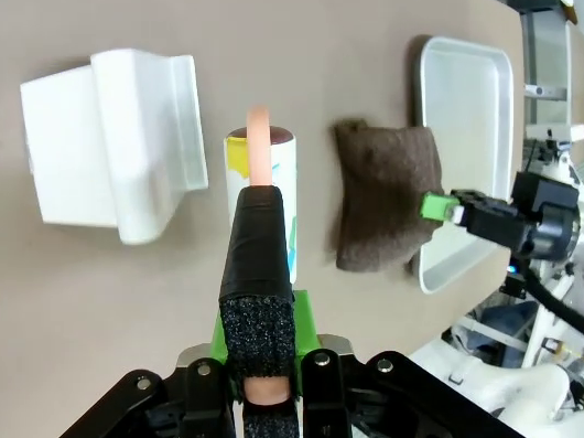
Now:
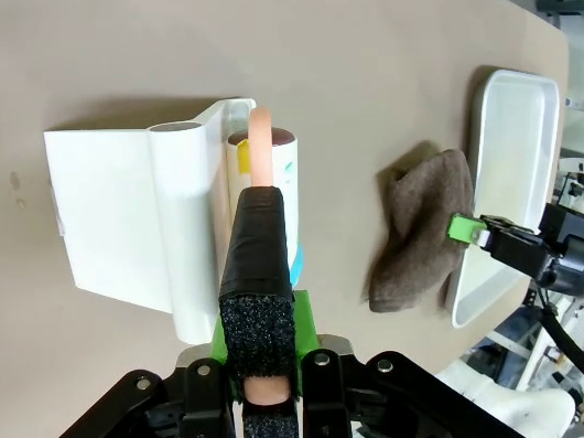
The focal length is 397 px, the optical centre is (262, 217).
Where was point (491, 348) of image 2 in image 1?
[489, 346]
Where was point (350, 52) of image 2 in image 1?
[280, 21]
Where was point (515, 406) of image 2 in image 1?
[505, 383]
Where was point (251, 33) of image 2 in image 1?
[188, 6]
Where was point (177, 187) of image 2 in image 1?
[111, 95]
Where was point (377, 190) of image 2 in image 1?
[320, 145]
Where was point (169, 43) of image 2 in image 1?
[119, 15]
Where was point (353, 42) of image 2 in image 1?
[282, 12]
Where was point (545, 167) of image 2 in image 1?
[507, 137]
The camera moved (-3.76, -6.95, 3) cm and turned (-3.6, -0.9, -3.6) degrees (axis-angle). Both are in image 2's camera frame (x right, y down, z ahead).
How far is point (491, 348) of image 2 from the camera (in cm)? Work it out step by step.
Match in image 1: (489, 346)
Lens distortion: too large to triangulate
Depth ~ 218.1 cm
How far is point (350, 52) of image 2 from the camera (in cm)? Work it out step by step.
Match in image 1: (280, 21)
Lens distortion: too large to triangulate
Depth ~ 30.1 cm
